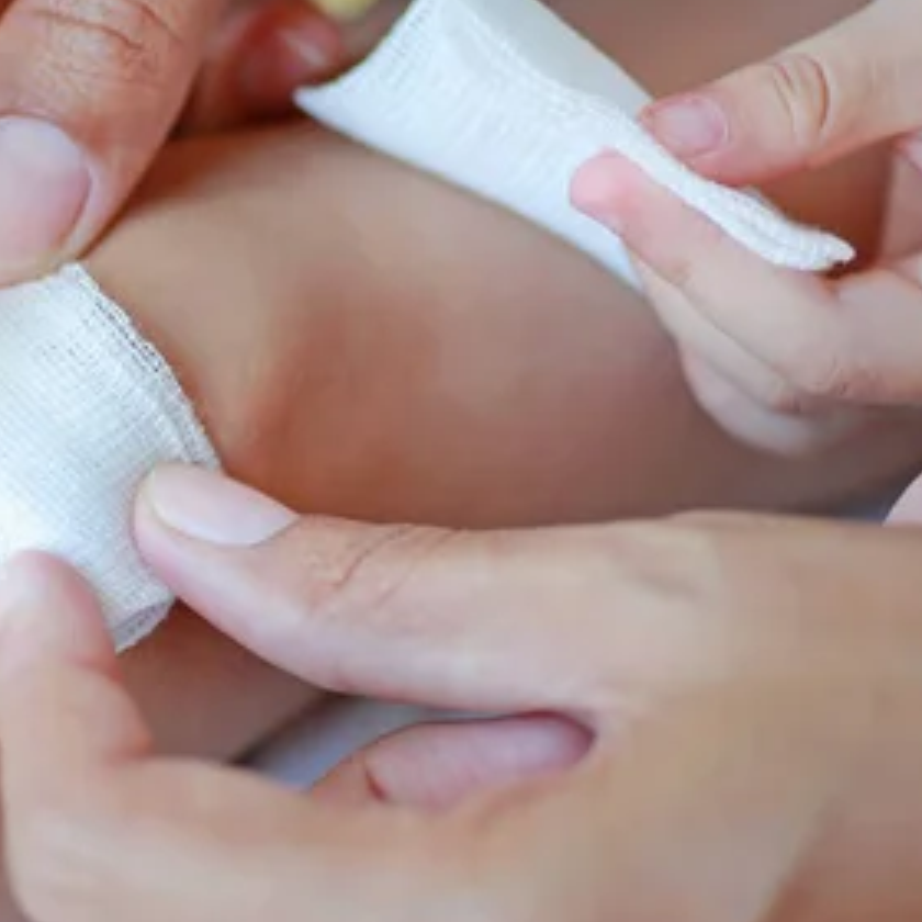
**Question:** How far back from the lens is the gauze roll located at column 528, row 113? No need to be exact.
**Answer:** 38 centimeters.

